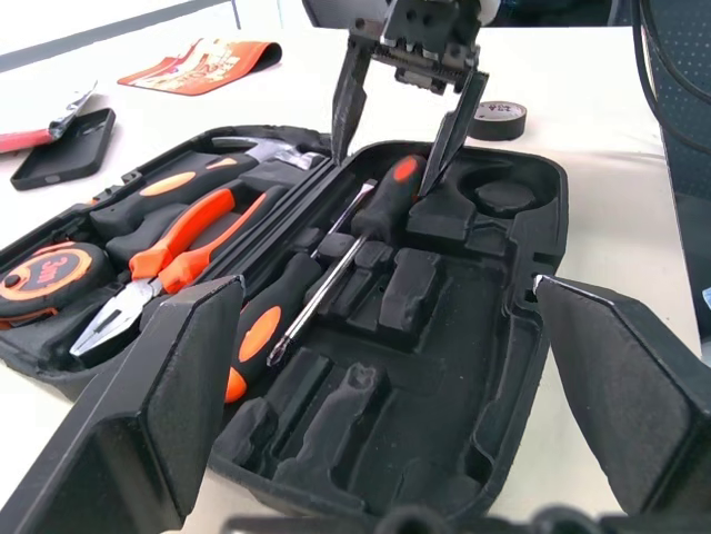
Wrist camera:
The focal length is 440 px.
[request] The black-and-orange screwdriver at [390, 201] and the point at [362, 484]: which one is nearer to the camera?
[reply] the point at [362, 484]
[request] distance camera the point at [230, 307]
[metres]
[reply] It's 0.096 metres away.
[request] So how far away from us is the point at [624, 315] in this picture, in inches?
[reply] That's 2.8 inches.
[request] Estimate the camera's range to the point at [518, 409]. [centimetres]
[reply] It's 14.3 centimetres away.
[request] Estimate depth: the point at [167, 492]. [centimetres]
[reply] Approximately 6.6 centimetres.
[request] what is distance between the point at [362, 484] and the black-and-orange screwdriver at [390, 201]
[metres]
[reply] Roughly 0.159 metres.
